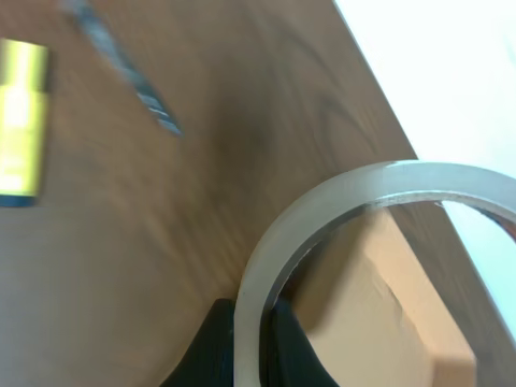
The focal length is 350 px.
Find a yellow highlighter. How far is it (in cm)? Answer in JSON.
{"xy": [16, 97], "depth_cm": 23.8}
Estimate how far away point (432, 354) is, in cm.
34.9
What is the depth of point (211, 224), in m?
0.315
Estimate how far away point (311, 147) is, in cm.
38.0
